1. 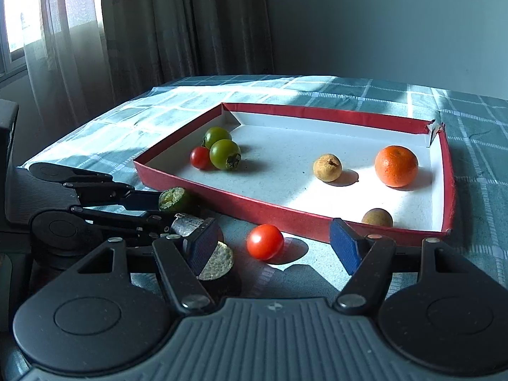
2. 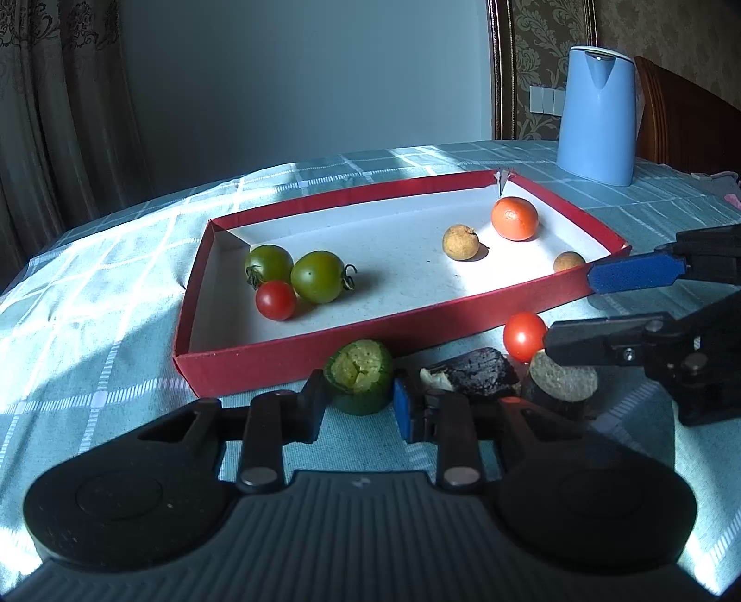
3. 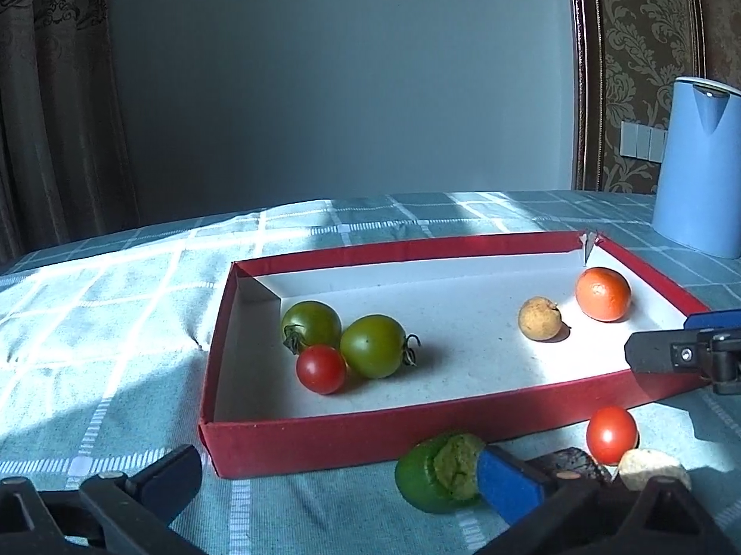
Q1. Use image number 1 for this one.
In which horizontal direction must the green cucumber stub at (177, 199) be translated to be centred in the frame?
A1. Right.

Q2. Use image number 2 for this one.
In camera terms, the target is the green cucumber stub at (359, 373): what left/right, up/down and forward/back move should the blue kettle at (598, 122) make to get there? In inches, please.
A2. Left: 14.8 in, then down: 12.0 in, then back: 10.1 in.

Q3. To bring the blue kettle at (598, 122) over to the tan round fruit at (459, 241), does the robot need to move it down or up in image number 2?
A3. Down.

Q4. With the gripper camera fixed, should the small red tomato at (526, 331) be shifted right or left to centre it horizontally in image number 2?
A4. Left.

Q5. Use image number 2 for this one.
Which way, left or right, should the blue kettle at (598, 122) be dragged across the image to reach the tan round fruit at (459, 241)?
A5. Left.

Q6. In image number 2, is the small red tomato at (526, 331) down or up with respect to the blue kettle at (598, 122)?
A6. Down.

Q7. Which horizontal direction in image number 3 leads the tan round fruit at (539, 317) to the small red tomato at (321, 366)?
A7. Left.

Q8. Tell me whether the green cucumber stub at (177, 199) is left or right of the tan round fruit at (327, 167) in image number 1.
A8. Left.

